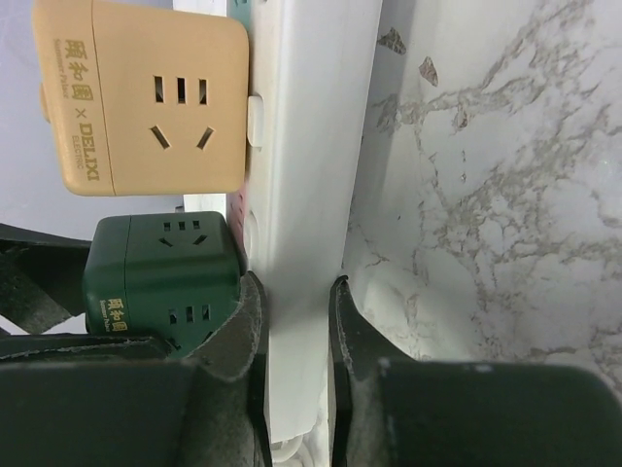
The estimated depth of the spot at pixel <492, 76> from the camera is 94 millimeters.
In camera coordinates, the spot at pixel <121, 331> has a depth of 144 millimeters.
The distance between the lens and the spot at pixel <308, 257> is 128 millimeters.
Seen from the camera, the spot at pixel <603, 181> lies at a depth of 77 millimeters.
